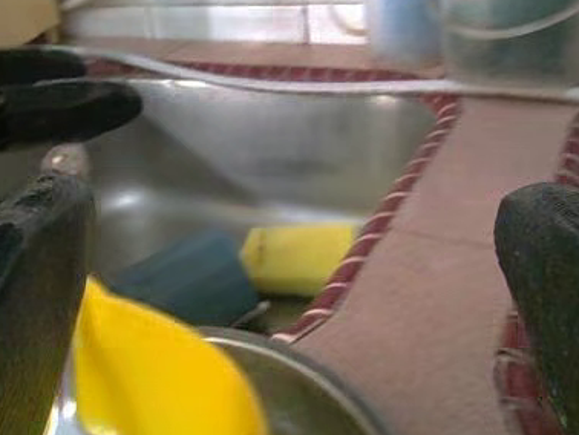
Q: Give me the range from the camera to point (346, 345). Answer in cm. Reply in plain English.
A: Somewhere near 24.2 cm.
Q: What depth does the camera see point (202, 111) at (cm)? Reply in plain English.
A: About 57.6 cm from the camera.
Q: What is the distance between the camera and point (565, 206) (cm)? Reply in plain English.
A: Looks like 9.0 cm.
Q: how far apart point (337, 51) and point (461, 262)
Answer in cm. Reply in plain English.
A: ~32.8 cm
Q: dist point (40, 385) to point (346, 345) (cm)? Reply in plain English.
A: Just about 17.4 cm.
